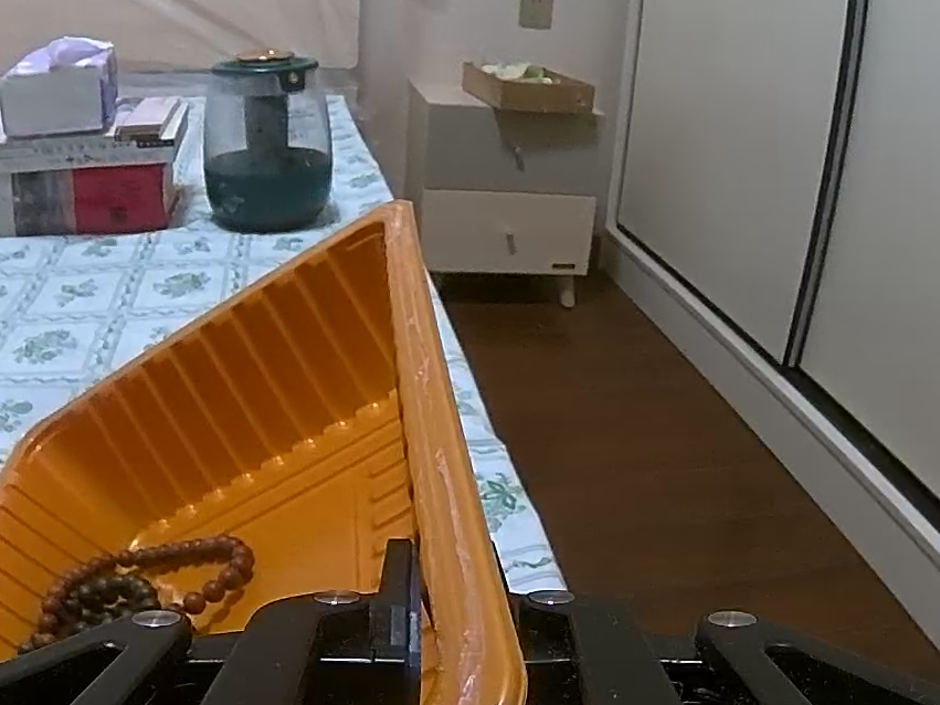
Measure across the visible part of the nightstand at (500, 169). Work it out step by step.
Real span ~ 38.1 cm
Endpoints: (475, 272), (515, 113)
Apparent span = sqrt((515 - 475)**2 + (272 - 113)**2) = 164 px
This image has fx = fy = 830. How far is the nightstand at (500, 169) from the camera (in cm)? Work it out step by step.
Depth = focal length * real span / apparent span = 830 * 38.1 / 164 = 192.8 cm
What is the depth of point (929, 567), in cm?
102.0
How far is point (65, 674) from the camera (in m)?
0.075
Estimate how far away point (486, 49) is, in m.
2.023
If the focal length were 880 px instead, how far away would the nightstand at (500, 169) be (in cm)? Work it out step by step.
Depth = focal length * real span / apparent span = 880 * 38.1 / 164 = 204.4 cm
